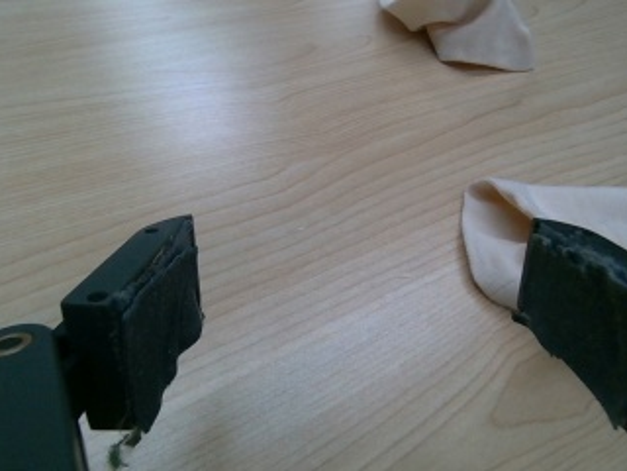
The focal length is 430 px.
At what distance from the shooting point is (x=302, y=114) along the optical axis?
0.223m

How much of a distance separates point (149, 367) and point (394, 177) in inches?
5.90

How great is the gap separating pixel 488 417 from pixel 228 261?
0.104 meters

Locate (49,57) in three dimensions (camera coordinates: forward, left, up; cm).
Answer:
(23.1, 14.3, 9.6)

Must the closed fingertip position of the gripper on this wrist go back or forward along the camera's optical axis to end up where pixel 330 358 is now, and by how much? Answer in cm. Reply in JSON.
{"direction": "forward", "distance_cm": 2.9}

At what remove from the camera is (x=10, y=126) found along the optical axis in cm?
19.4

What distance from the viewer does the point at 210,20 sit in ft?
0.898

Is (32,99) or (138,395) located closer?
(138,395)

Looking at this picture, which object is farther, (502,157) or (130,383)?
(502,157)

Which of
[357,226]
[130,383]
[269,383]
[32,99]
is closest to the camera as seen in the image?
[130,383]

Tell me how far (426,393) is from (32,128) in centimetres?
20.2

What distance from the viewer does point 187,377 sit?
0.134 m

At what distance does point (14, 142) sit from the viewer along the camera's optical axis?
189mm

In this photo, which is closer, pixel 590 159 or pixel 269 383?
pixel 269 383

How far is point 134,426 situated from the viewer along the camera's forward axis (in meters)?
0.072

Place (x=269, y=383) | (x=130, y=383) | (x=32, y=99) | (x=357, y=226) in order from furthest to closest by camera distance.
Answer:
(x=32, y=99) → (x=357, y=226) → (x=269, y=383) → (x=130, y=383)

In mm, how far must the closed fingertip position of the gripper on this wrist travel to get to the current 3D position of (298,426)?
54

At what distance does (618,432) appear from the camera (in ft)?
0.449

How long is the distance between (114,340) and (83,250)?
108 millimetres

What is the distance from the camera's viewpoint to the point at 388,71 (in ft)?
0.849

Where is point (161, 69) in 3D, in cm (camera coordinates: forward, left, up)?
(23.4, 8.4, 9.1)

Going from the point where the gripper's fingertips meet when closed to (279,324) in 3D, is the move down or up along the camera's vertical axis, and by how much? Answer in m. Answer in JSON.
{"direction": "down", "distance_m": 0.023}

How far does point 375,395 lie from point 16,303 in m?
0.123

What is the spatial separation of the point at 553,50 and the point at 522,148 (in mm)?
130

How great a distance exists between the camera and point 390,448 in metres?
0.127

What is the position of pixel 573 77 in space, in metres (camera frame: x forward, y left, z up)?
(0.279, -0.173, 0.105)

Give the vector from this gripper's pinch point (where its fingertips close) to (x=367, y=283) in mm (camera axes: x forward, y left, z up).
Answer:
(49, -10, -11)
